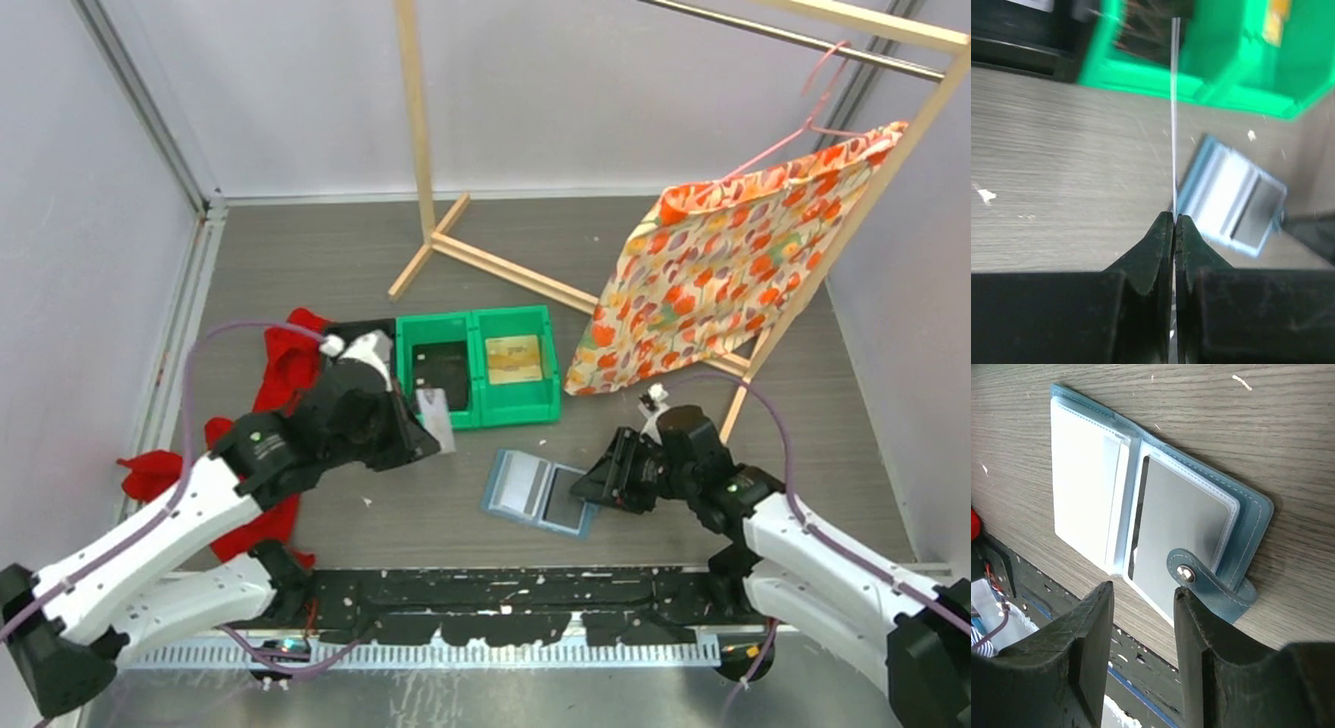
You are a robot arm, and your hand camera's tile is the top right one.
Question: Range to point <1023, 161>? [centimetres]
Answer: 27.5 cm

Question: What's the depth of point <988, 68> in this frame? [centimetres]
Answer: 25.1 cm

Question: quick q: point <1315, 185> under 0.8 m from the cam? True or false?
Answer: True

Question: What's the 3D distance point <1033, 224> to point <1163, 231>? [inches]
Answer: 7.8 in

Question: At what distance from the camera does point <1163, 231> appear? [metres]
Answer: 0.121 m

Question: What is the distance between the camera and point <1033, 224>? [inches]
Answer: 11.4 in

